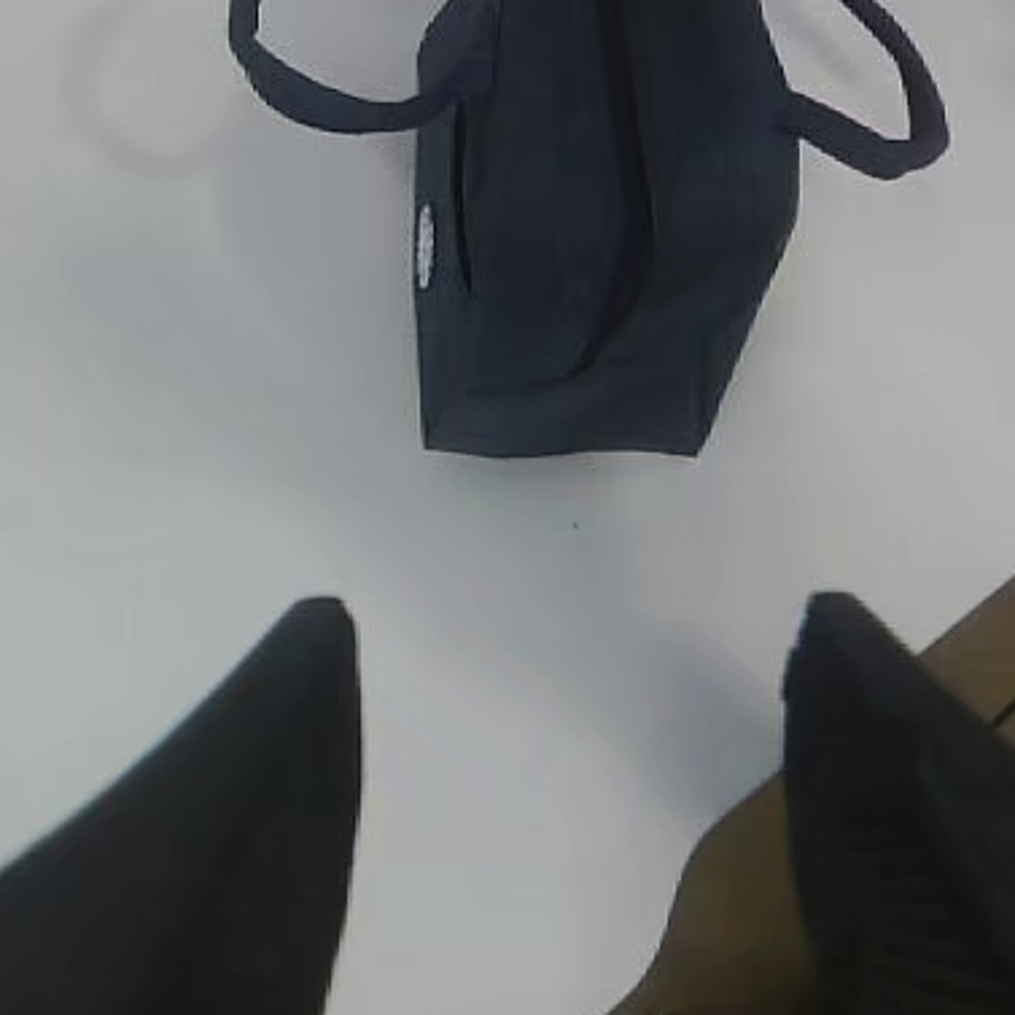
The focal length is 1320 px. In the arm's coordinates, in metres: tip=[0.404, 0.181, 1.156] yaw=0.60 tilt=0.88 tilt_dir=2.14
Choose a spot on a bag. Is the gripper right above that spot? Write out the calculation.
Bag: pixel (609, 117)
Spot straight below the gripper: (503, 987)
Gap right in the picture ≈ 0.025 m
Gap up in the picture ≈ 0.254 m
Picture right, in the arm's axes = (cos(yaw), sin(yaw)) = (cos(0.60), sin(0.60)) = (0.825, 0.565)
Picture up, in the arm's axes = (-sin(yaw), cos(yaw)) = (-0.565, 0.825)
Move = gap right × picture right + gap up × picture up = 0.025 × (0.825, 0.565) + 0.254 × (-0.565, 0.825) = (-0.123, 0.224) m
New position = tip + move = (0.404, 0.181) + (-0.123, 0.224) = (0.281, 0.405) m
Distance to move = √((-0.123)² + 0.224²) = 0.256 m
Lined up (within 0.02 m)? 0.256 ≥ 0.02, so no
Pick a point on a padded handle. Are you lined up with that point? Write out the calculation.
Padded handle: pixel (292, 90)
Spot straight below the gripper: (503, 987)
Gap right in the picture ≈ -0.082 m
Gap up in the picture ≈ 0.259 m
Picture right, in the arm's axes = (cos(yaw), sin(yaw)) = (cos(0.60), sin(0.60)) = (0.825, 0.565)
Picture up, in the arm's axes = (-sin(yaw), cos(yaw)) = (-0.565, 0.825)
Move = gap right × picture right + gap up × picture up = -0.082 × (0.825, 0.565) + 0.259 × (-0.565, 0.825) = (-0.214, 0.167) m
New position = tip + move = (0.404, 0.181) + (-0.214, 0.167) = (0.190, 0.348) m
Distance to move = √((-0.214)² + 0.167²) = 0.271 m
Lined up (within 0.02 m)? 0.271 ≥ 0.02, so no
